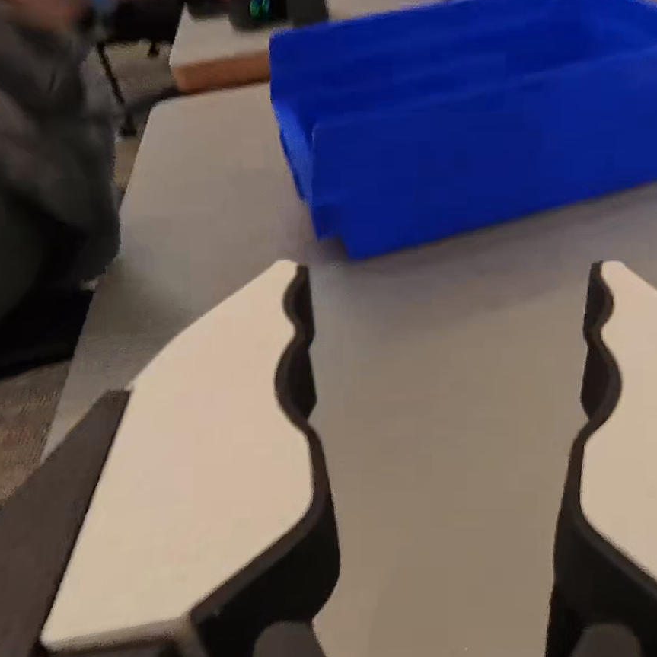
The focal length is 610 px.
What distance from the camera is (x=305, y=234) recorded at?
458 mm

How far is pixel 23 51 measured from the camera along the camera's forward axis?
0.345m

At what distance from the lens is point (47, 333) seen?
44.8cm

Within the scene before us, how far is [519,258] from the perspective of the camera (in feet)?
1.254

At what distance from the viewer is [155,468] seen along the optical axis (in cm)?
8.4

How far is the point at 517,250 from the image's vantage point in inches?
15.31

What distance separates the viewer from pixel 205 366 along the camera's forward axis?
0.328 ft

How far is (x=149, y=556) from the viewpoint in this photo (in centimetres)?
7.3
